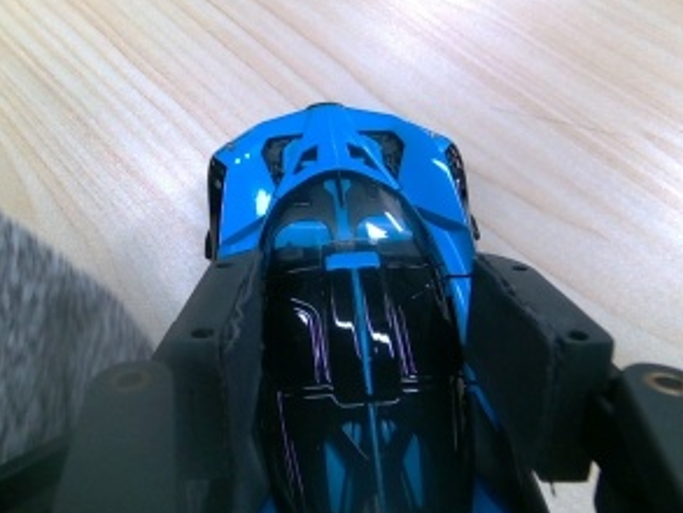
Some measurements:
1. Give the depth of the spot at pixel x=85, y=59 relative to the camera.
6.9in.
2. Which is further into the scene, the spot at pixel x=145, y=215 or the spot at pixel x=660, y=145?
The spot at pixel x=660, y=145.
3. Which is the more distant of the spot at pixel x=611, y=495 and the spot at pixel x=12, y=87?
The spot at pixel x=12, y=87.
4. Q: distance between the spot at pixel x=409, y=57 and the spot at pixel x=660, y=145?
3.6in.
5. How far apart are the spot at pixel x=145, y=215 and the spot at pixel x=551, y=169 in real space, point to point?
5.0in.
6. What depth would a depth sensor at the camera report for the spot at pixel x=551, y=169?
6.5in.
